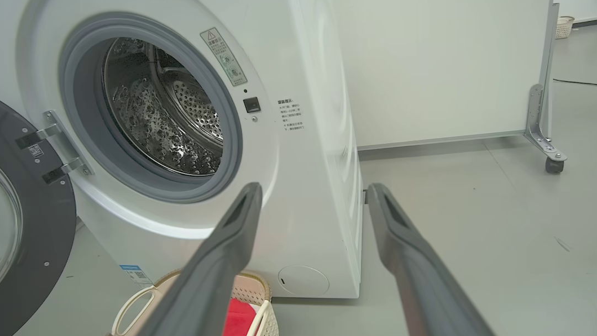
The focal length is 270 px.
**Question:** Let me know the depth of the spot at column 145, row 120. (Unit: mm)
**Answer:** around 570 mm

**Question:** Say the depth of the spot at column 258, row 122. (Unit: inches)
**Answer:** around 15.1 in

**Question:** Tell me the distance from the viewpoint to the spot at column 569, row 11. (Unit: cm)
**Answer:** around 198.9 cm

